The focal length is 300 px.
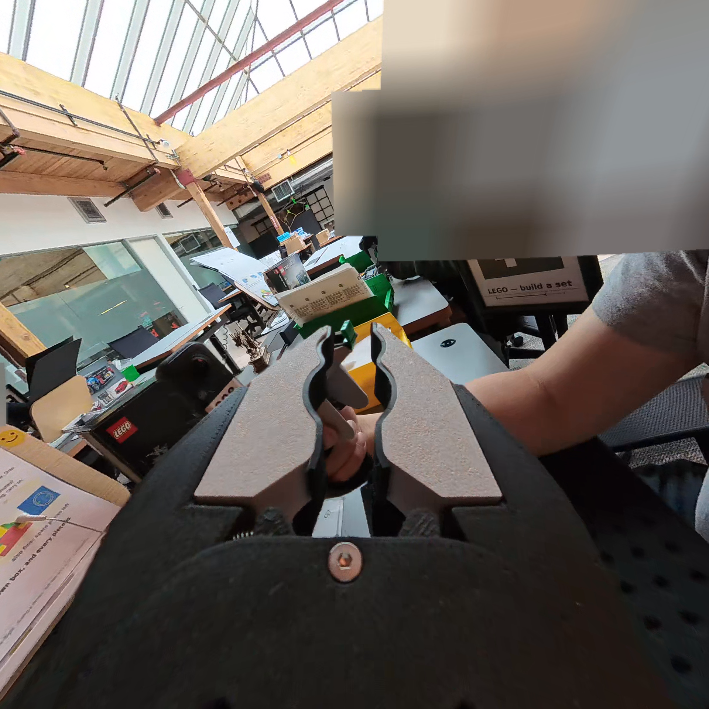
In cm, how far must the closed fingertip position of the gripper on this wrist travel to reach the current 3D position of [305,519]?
25.4

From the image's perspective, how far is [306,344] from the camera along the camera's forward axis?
116 mm

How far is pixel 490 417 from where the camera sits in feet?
0.27

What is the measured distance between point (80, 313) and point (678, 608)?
5864mm

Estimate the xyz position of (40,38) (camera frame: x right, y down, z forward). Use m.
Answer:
(-3.609, -3.634, 3.422)

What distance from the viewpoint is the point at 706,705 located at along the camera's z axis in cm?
17.4

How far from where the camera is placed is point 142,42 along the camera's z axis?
4292mm

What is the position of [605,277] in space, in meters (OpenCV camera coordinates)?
(1.267, -0.388, 1.505)

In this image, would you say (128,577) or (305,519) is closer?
(128,577)

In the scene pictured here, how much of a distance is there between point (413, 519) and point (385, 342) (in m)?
0.07

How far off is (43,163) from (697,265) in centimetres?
661.9

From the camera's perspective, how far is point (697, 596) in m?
0.21

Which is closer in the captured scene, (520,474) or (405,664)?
(405,664)

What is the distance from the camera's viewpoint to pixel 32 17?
3206mm

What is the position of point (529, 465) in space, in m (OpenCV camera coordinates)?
(0.041, 0.026, 0.070)

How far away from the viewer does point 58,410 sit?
1.53 m

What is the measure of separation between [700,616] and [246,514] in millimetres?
324

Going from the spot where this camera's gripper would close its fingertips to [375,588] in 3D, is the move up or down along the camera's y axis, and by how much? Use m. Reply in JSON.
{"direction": "down", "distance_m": 0.051}

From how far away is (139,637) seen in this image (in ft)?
0.14

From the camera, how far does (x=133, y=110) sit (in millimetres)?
4966

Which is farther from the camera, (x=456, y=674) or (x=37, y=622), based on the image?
(x=37, y=622)

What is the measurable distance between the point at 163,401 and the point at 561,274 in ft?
2.19

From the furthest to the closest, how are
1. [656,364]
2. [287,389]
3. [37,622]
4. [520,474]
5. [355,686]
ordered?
[37,622], [656,364], [287,389], [520,474], [355,686]

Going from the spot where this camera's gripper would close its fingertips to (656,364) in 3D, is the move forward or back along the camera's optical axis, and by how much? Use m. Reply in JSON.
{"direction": "forward", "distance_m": 0.112}

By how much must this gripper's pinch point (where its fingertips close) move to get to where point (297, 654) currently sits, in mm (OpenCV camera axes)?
(-7, 56, -112)

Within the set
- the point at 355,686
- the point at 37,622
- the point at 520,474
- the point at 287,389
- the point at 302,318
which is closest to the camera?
the point at 355,686

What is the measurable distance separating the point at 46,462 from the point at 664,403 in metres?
0.88
